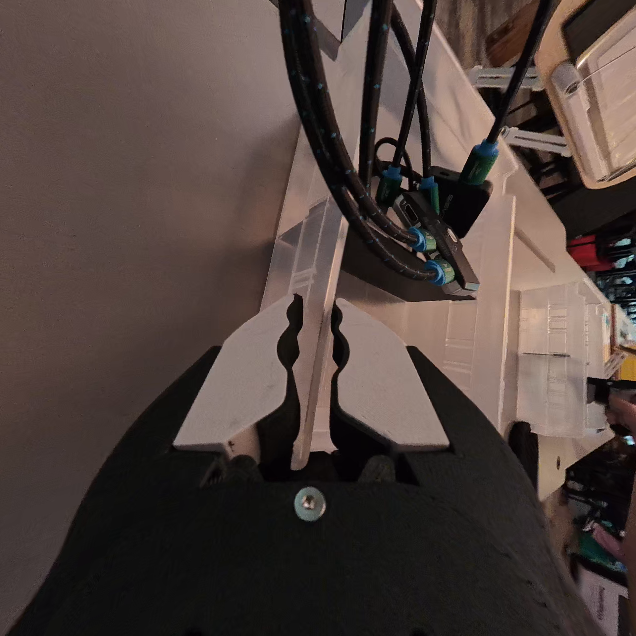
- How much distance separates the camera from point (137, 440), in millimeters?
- 64 millimeters
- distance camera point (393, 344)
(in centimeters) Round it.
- 9 centimeters
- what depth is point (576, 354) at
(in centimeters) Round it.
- 48 centimeters
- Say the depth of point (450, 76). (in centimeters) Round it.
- 24 centimeters
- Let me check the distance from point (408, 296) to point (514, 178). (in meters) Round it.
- 0.52 meters
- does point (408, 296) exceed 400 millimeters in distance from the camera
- No
